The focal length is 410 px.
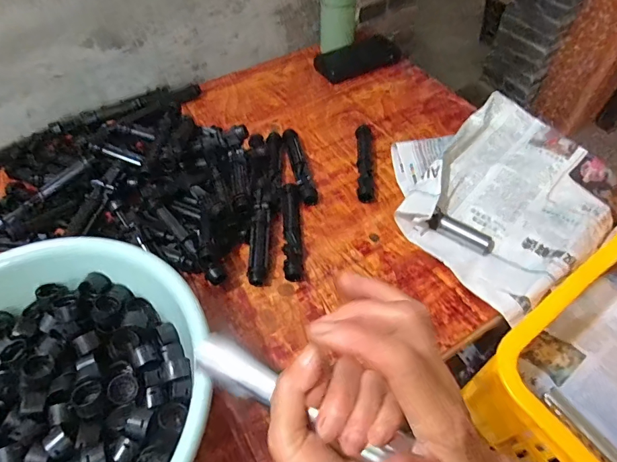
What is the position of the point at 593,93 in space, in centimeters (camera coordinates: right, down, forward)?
(109.9, -53.1, 158.5)

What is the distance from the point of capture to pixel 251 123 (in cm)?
68.4

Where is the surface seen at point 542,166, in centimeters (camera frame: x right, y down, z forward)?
(32.1, -8.8, 56.2)

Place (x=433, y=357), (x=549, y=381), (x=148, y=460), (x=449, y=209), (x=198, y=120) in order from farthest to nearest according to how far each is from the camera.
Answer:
1. (x=198, y=120)
2. (x=449, y=209)
3. (x=549, y=381)
4. (x=148, y=460)
5. (x=433, y=357)

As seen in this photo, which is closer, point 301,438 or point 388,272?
point 301,438

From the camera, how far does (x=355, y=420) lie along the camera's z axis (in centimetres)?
21.9

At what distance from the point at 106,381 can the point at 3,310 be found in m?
0.159

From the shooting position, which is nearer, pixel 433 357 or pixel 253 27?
pixel 433 357

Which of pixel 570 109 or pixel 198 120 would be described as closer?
pixel 198 120

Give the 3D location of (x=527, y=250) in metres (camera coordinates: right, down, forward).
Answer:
(0.273, 0.025, 0.511)

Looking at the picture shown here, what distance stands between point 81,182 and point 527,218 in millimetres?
591

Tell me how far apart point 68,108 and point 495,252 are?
685mm

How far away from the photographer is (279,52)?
816 millimetres

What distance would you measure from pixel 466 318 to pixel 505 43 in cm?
159.6

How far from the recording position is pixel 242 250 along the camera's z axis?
52.8 centimetres

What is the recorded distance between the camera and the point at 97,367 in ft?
1.254

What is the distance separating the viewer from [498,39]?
1688 millimetres

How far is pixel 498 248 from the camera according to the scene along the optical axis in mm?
524

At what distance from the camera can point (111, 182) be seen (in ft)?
1.778

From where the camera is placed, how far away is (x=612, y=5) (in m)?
1.375

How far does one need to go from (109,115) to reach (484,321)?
0.636 meters

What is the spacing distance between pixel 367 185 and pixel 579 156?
0.948 ft

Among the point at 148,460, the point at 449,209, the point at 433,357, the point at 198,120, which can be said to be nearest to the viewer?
the point at 433,357
